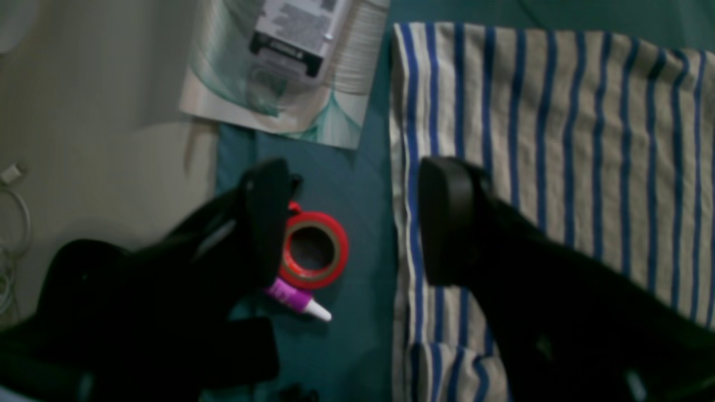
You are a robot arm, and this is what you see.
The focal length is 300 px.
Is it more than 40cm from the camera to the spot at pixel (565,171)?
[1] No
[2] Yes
1
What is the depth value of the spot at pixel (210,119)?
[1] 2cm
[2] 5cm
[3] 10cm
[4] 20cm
4
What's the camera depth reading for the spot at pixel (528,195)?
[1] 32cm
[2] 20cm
2
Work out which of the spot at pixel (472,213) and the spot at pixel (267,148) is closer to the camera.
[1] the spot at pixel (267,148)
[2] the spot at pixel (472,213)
2
